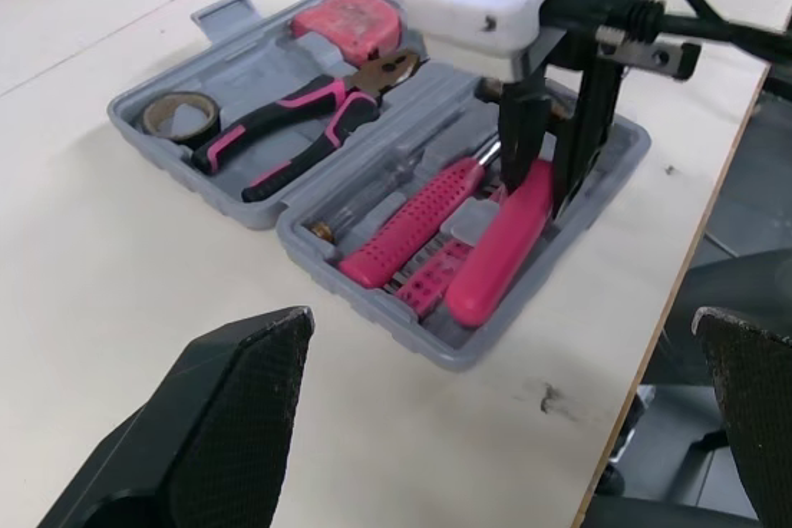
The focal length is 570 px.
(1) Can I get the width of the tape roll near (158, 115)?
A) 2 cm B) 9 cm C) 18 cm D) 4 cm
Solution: D
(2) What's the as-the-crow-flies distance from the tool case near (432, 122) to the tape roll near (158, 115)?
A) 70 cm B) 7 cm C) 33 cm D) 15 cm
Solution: D
